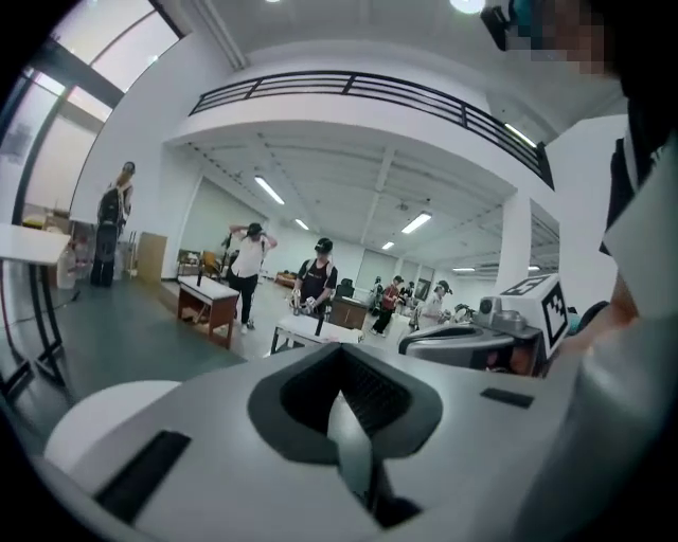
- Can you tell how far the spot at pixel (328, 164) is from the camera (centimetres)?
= 225.8
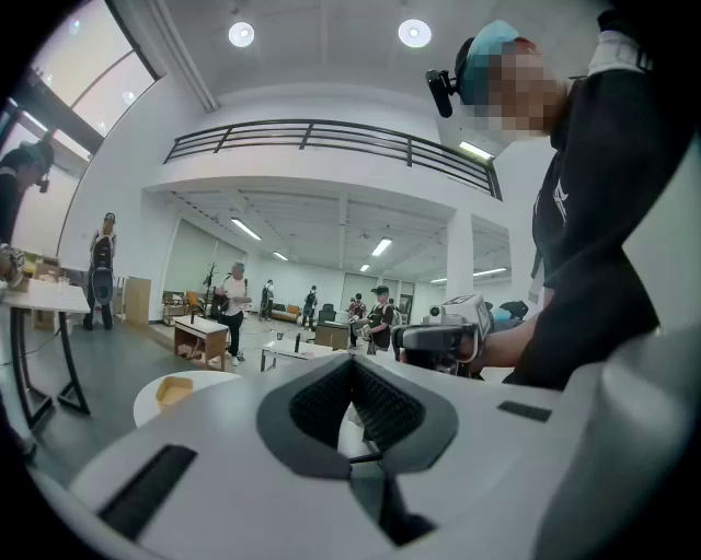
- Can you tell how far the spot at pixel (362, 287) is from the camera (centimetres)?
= 522.8
